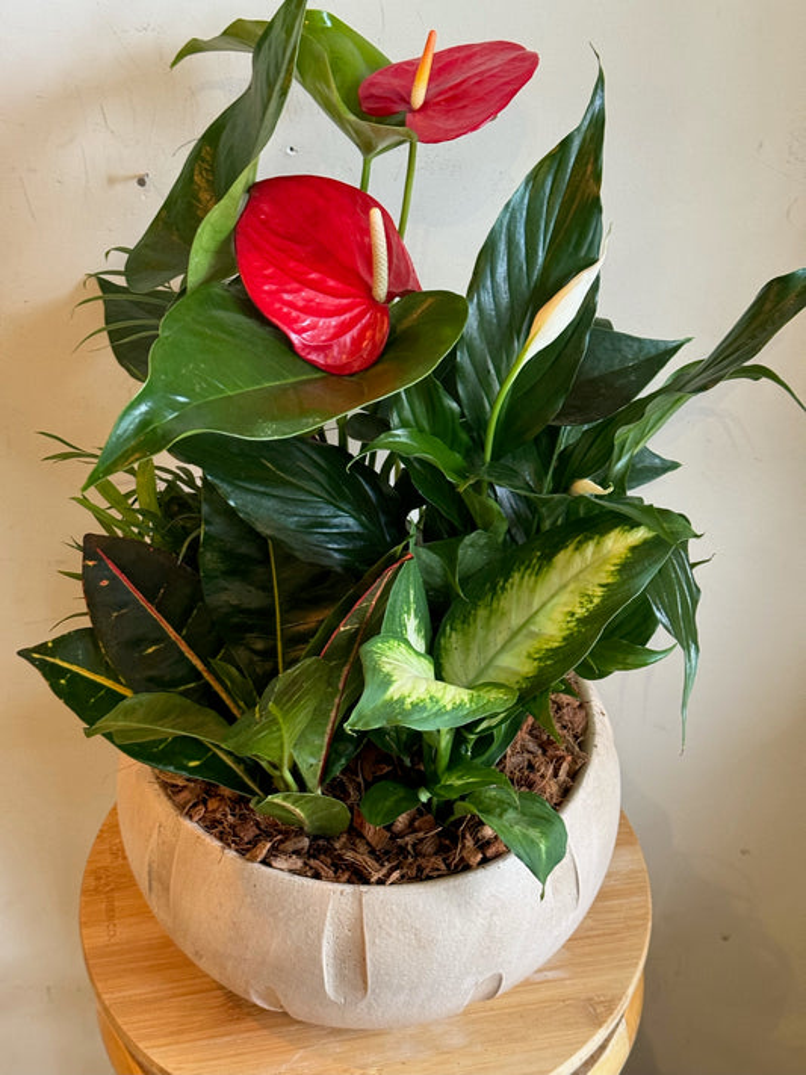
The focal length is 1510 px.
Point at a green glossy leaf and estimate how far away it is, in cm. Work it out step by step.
Pixel: (263, 375)
Edges: (118, 418), (460, 330)
Apparent span = √((460 − 118)² + (418 − 330)²) = 353 px
True span ≈ 17.9 cm
Distance = focal length × true span ÷ apparent span = 1510 × 17.9 ÷ 353 = 76.6 cm
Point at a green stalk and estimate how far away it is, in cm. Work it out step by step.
Pixel: (502, 401)
Edges: (484, 461), (527, 340)
Apparent span = √((527 − 484)² + (461 − 340)²) = 128 px
True span ≈ 7.2 cm
Distance = focal length × true span ÷ apparent span = 1510 × 7.2 ÷ 128 = 84.9 cm
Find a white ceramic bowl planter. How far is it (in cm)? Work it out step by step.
Pixel: (368, 921)
Edges: (159, 921), (590, 903)
Apparent span = √((590 − 159)² + (921 − 903)²) = 431 px
True span ≈ 26.4 cm
Distance = focal length × true span ÷ apparent span = 1510 × 26.4 ÷ 431 = 92.5 cm
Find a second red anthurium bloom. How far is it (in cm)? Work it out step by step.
Pixel: (322, 268)
Edges: (272, 179), (374, 360)
Apparent span = √((374 − 272)² + (360 − 179)²) = 208 px
True span ≈ 11.4 cm
Distance = focal length × true span ÷ apparent span = 1510 × 11.4 ÷ 208 = 82.8 cm
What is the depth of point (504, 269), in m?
0.903
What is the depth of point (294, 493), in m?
0.895
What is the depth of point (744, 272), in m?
1.156
